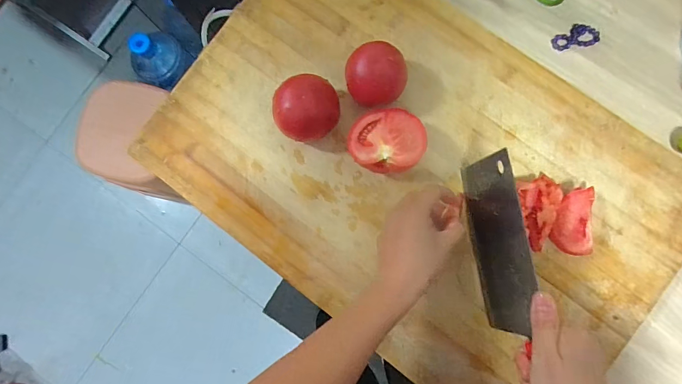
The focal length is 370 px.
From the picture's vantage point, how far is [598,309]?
1.271 ft

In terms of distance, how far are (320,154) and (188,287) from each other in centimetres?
97.5

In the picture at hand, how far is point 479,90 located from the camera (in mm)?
419

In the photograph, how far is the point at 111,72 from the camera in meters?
1.360

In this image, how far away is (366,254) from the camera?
1.339 ft

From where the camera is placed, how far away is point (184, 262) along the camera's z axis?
120.4cm

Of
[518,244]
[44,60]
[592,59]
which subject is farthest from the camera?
[44,60]

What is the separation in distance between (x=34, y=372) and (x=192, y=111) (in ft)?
4.097

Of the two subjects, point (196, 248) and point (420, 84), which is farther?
point (196, 248)

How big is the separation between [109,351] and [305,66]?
1218 millimetres

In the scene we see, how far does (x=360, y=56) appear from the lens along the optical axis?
14.95 inches

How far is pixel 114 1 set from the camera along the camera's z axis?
4.094ft

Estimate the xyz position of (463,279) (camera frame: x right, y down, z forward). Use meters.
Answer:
(0.132, 0.094, 0.400)

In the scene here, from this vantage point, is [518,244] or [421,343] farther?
[421,343]

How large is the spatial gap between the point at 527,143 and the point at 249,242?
32.9cm

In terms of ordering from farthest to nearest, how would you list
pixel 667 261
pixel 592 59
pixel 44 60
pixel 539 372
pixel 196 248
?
pixel 44 60
pixel 196 248
pixel 592 59
pixel 667 261
pixel 539 372

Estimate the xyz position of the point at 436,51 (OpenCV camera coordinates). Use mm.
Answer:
(109, -161, 426)

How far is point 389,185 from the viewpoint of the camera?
1.366 ft

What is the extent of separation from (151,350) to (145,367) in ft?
0.214

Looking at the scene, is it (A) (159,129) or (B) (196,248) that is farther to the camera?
(B) (196,248)

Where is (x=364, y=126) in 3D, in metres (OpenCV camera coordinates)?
(0.024, -0.068, 0.387)

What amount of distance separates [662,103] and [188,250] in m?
1.203

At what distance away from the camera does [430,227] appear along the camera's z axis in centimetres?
33.9
